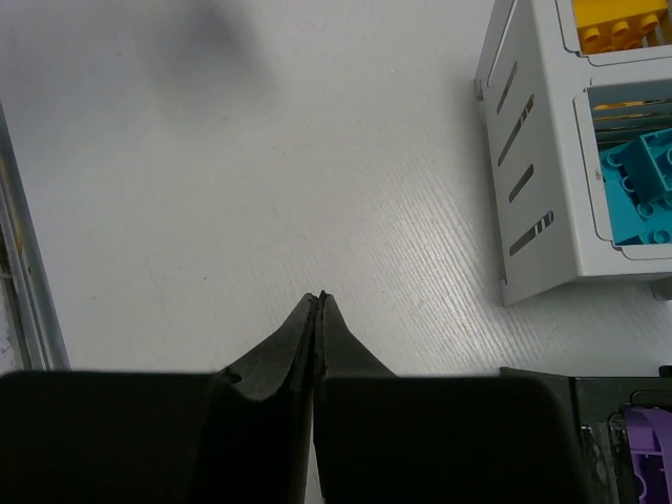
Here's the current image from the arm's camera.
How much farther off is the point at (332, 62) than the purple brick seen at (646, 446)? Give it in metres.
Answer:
0.166 m
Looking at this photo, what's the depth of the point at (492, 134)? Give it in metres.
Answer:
0.290 m
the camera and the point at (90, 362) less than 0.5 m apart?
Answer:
yes
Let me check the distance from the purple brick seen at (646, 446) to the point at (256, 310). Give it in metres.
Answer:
0.251 m
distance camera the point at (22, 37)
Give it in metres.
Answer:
0.431 m
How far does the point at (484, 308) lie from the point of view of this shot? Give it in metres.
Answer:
0.295 m
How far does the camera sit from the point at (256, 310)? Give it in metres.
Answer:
0.322 m
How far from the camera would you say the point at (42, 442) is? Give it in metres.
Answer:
0.030 m
